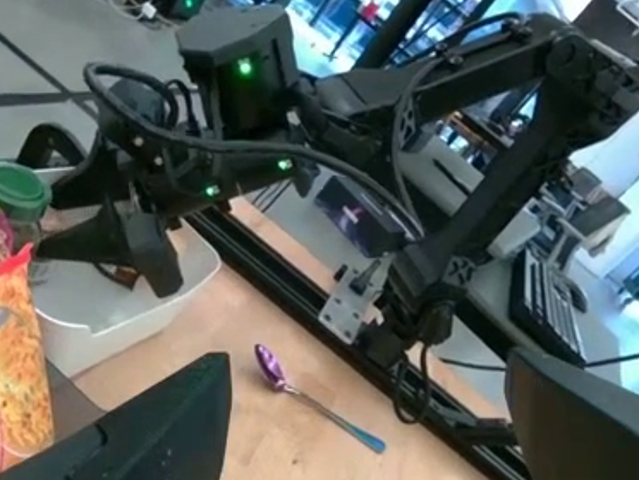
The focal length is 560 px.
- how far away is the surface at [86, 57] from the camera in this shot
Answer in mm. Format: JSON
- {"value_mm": 3086}
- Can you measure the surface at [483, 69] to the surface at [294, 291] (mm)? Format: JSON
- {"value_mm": 343}
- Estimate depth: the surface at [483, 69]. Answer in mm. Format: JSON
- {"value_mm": 441}
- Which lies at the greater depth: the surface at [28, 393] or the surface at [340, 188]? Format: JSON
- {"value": "surface at [340, 188]"}
